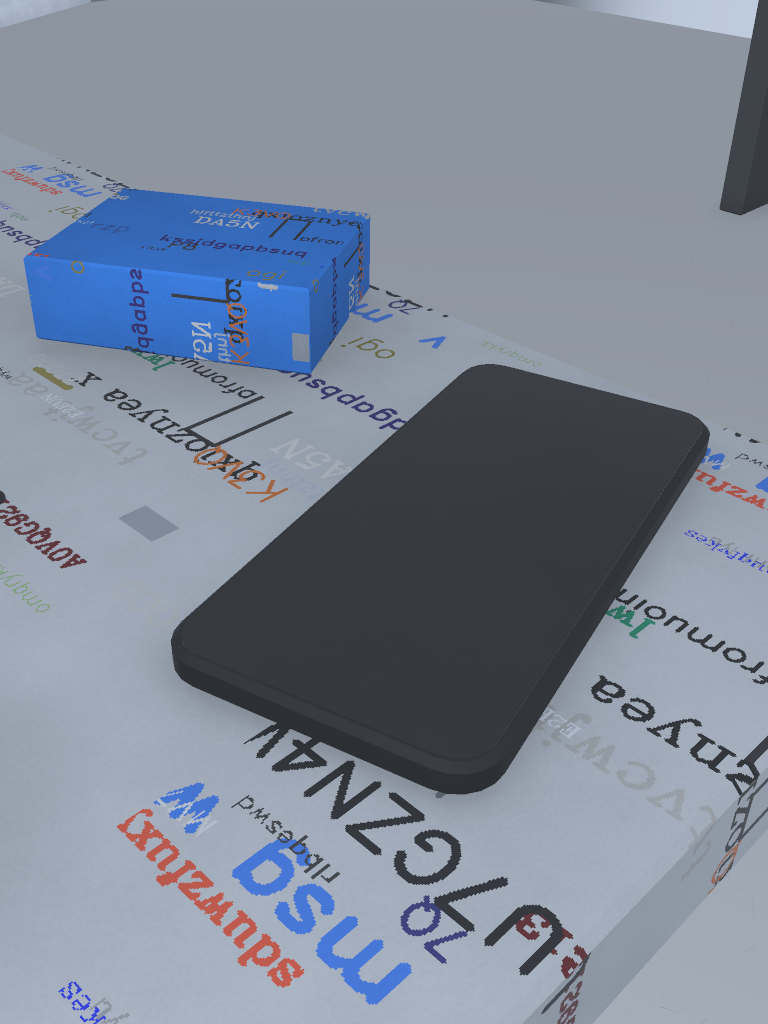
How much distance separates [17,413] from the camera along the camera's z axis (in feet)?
1.006

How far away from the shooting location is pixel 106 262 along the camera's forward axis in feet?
1.073

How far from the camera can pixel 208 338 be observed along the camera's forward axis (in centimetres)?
33.0

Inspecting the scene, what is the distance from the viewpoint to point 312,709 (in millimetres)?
202

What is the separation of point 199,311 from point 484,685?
0.166m

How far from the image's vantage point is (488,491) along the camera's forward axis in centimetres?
26.3

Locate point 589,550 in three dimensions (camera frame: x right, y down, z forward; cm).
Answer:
(4.5, 0.8, 24.4)

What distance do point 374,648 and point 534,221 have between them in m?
2.602

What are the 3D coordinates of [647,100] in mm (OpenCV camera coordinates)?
(869, -1358, 3684)

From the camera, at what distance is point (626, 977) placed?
194 millimetres

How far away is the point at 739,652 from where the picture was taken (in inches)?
9.01

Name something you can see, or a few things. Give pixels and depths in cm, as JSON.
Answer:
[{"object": "phone", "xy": [448, 576], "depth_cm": 23.5}]

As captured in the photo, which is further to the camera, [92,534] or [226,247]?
[226,247]

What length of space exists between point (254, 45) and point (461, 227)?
6.877ft

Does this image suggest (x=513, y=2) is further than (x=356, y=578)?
Yes

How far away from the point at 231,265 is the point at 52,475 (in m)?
0.087

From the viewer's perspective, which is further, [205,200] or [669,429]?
[205,200]

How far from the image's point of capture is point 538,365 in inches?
13.26
